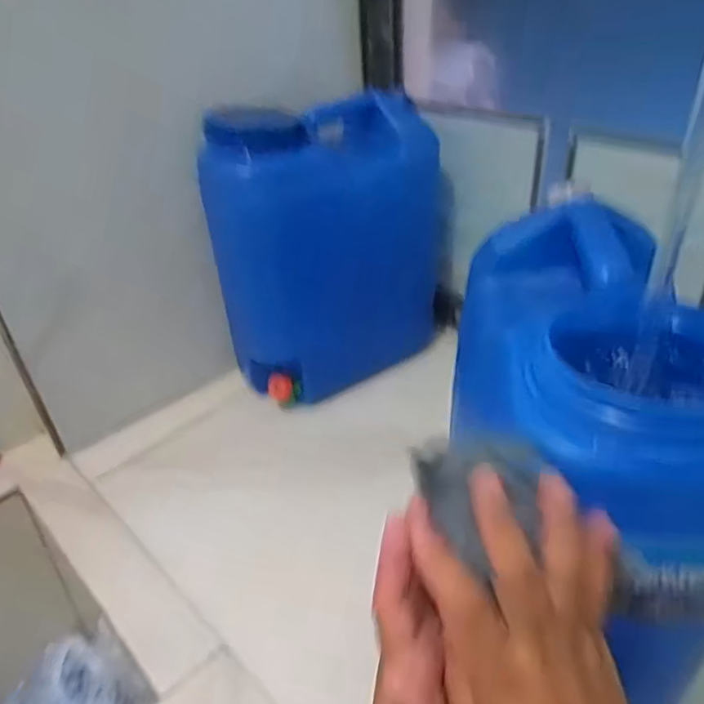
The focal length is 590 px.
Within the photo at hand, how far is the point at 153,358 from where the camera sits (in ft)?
3.035

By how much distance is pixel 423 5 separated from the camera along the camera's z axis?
952 millimetres

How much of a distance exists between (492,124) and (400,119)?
6.13 inches

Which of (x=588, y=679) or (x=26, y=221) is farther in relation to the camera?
(x=26, y=221)

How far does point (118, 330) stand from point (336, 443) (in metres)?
0.367

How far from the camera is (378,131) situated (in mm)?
802

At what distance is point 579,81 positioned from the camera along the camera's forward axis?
5.117 ft

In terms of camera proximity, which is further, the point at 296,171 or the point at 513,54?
the point at 513,54

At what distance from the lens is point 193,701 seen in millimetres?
584

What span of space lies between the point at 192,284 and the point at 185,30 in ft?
1.193

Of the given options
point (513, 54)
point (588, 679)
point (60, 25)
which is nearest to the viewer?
point (588, 679)

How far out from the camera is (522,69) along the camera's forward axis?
1.599m

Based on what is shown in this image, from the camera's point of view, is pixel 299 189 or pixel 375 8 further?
pixel 375 8

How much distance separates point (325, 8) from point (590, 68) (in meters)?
0.959

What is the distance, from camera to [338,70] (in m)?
0.936

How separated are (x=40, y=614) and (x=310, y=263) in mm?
765

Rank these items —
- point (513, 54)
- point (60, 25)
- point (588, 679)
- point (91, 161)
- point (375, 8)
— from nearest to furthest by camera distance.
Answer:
1. point (588, 679)
2. point (60, 25)
3. point (91, 161)
4. point (375, 8)
5. point (513, 54)

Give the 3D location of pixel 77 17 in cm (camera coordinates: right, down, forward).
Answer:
(-34.1, -41.5, 73.1)

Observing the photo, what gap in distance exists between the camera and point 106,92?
0.790 meters

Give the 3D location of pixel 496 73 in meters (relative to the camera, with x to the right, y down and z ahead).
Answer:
(0.399, -0.765, 1.622)

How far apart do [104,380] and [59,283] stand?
157mm

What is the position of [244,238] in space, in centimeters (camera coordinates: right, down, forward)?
(-14.6, -15.5, 80.1)

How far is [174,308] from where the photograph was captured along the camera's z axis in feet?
3.059
